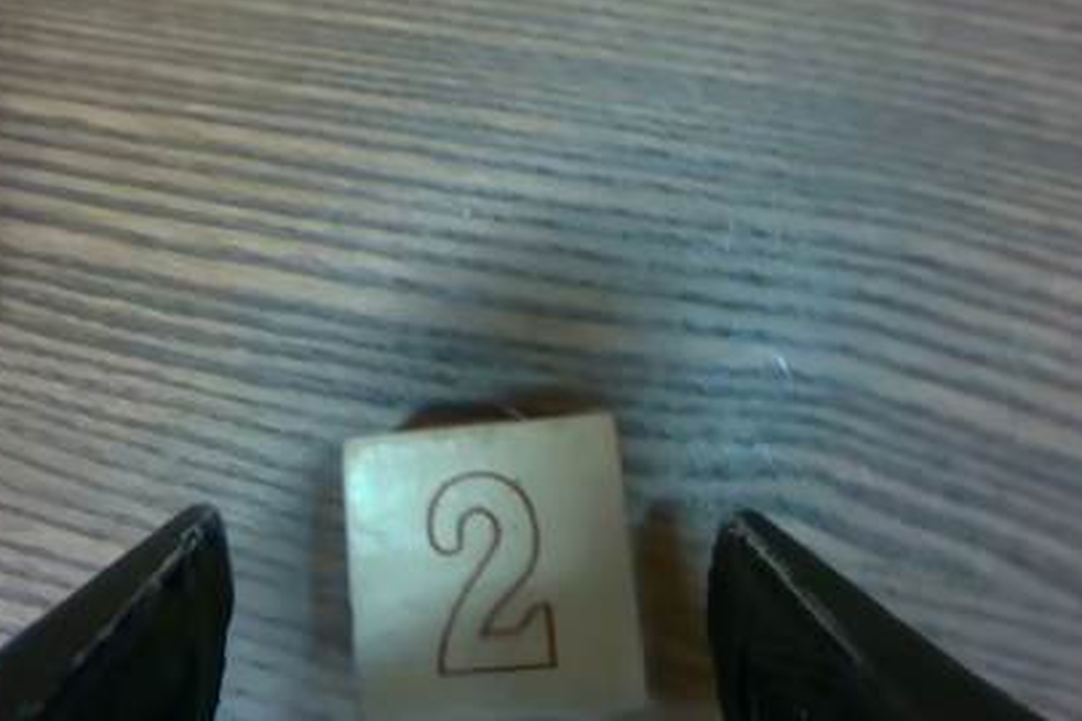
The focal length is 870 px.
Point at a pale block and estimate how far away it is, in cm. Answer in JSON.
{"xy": [492, 559], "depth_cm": 9.1}
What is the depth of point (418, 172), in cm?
13.3
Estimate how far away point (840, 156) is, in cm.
12.7
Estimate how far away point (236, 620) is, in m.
0.122
